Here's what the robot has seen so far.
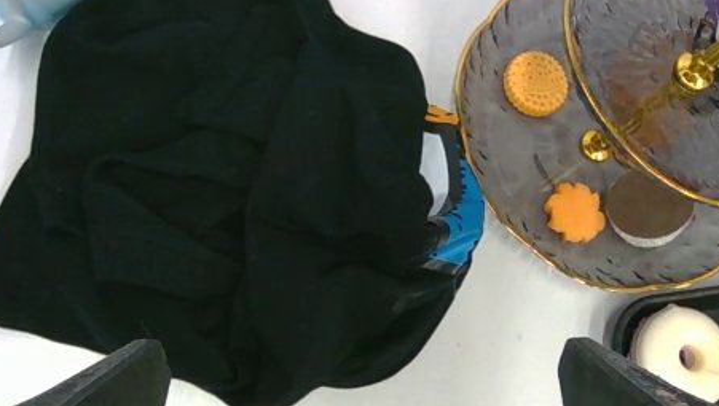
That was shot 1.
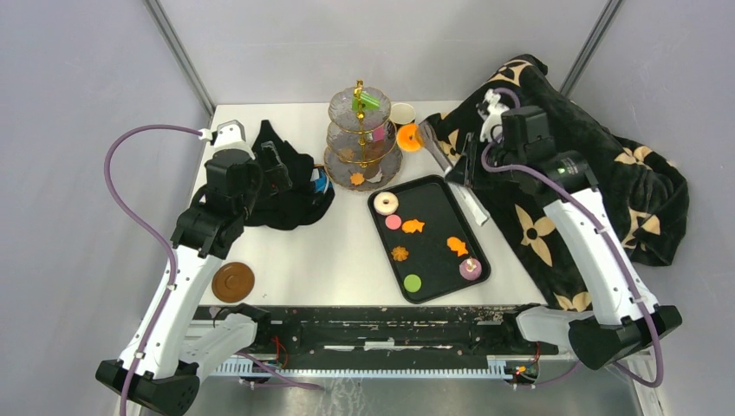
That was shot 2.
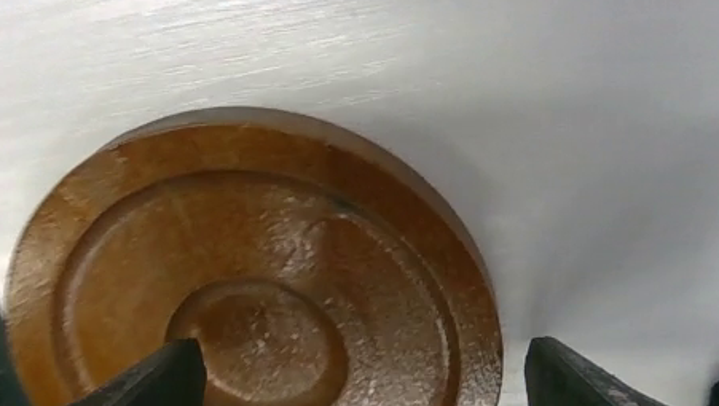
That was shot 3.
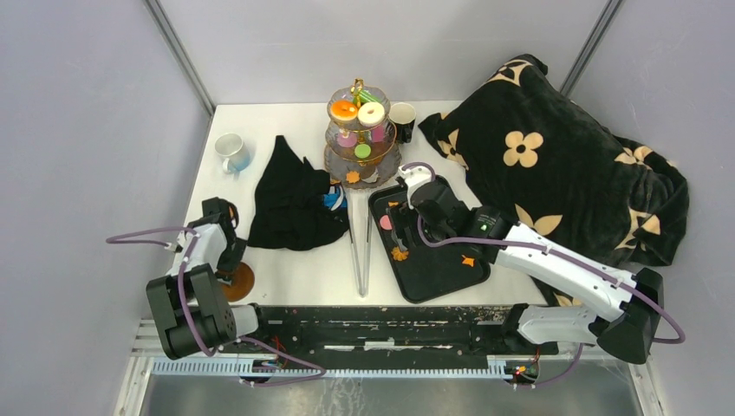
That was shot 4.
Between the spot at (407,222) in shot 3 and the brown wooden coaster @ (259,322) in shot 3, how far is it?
0.040 metres
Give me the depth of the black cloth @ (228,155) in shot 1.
0.395 metres
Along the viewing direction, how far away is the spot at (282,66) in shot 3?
0.134 metres
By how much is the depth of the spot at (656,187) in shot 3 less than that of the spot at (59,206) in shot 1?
0.253 metres
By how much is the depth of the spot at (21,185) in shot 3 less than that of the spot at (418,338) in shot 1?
0.272 metres
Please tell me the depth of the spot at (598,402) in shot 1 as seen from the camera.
0.120 metres
